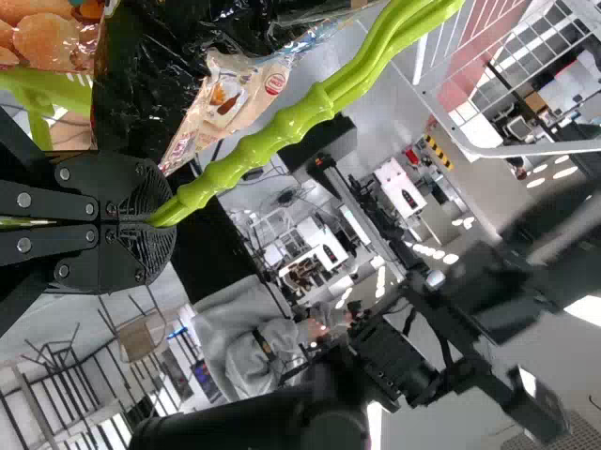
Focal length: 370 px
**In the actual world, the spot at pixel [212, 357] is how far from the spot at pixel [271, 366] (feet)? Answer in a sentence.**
My estimate is 0.8 ft.

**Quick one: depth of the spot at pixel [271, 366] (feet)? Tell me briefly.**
Roughly 4.7 ft.

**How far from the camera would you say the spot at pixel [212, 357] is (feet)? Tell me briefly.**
Somewhere near 4.9 ft.

